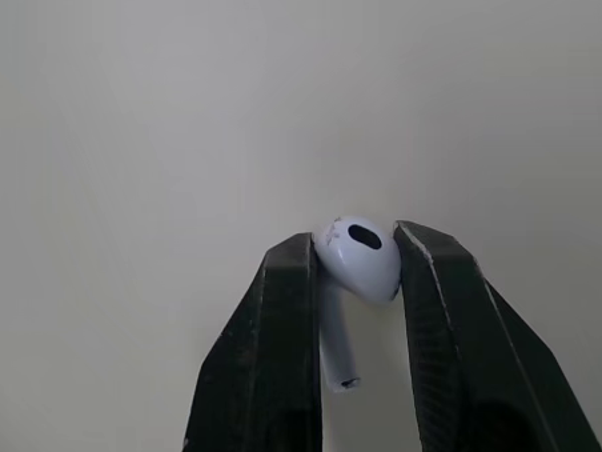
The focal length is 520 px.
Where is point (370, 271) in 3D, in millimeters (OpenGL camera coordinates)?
(12, -8, -90)

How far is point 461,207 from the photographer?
103mm

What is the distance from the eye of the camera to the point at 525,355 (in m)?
0.06

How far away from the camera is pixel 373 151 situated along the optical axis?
0.11m

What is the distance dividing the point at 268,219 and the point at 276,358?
1.82 inches

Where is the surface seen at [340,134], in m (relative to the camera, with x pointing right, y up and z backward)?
(0.008, 0.019, -0.107)

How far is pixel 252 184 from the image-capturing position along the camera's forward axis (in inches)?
4.33

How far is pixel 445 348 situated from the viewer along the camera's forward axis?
0.222 ft

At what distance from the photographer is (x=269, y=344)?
6.8 centimetres

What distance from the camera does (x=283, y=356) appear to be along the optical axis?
0.218ft

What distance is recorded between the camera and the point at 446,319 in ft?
0.22

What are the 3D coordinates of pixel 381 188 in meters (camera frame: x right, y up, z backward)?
(0.016, 0.008, -0.105)

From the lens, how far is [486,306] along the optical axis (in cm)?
6.9

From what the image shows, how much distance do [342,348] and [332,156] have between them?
0.04 m
